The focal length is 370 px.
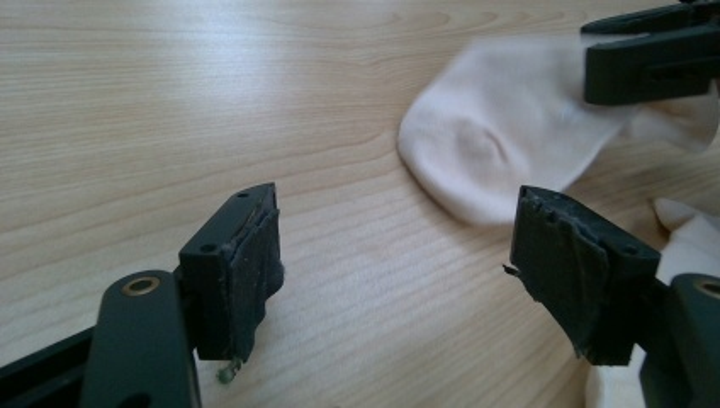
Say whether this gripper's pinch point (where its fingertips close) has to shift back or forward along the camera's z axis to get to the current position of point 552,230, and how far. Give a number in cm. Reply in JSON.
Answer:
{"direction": "back", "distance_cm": 3.3}

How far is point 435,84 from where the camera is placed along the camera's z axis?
0.642ft

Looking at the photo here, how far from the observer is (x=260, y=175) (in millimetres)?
140

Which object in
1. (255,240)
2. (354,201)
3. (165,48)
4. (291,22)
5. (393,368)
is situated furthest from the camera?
(291,22)

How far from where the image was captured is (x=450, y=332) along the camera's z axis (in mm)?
124

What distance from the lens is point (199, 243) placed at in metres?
0.065

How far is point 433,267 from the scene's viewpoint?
136mm

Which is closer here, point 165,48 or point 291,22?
point 165,48

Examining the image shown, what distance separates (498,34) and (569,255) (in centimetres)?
23.4

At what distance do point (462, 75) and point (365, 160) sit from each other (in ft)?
0.237

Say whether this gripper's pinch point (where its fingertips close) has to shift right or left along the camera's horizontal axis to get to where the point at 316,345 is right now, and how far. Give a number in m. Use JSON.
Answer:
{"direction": "left", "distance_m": 0.023}

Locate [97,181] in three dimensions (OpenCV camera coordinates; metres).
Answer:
(-0.087, -0.008, 0.121)

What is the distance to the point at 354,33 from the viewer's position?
21.2 centimetres

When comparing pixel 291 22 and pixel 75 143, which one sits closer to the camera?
pixel 75 143

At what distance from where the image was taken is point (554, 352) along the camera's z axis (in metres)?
0.130

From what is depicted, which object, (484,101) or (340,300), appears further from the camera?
(484,101)

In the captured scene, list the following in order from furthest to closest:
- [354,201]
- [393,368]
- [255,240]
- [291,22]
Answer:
[291,22] > [354,201] > [393,368] > [255,240]

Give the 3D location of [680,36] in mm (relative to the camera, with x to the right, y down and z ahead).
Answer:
(113, -59, 129)

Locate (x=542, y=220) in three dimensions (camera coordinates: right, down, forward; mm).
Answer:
(41, 4, 84)

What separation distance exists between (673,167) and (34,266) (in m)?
0.308

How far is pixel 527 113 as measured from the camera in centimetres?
16.8

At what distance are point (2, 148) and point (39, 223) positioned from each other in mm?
33

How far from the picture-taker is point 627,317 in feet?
0.214

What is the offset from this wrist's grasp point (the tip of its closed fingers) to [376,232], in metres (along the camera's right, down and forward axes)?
(-0.004, 0.003, 0.025)

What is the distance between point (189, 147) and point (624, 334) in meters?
0.141

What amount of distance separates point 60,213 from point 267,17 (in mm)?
141

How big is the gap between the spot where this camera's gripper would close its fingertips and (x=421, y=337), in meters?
0.038
